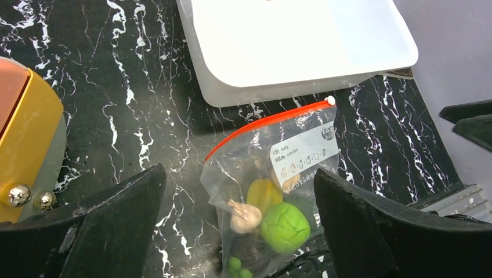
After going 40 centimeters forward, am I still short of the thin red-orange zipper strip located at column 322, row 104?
no
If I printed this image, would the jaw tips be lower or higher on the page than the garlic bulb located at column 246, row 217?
The jaw tips are higher in the image.
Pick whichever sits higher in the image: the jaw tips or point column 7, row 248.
The jaw tips are higher in the image.
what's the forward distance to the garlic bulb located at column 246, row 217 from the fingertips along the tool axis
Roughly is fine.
6 centimeters.
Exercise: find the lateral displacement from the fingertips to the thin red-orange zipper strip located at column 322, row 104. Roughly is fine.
That's 13 centimeters right.
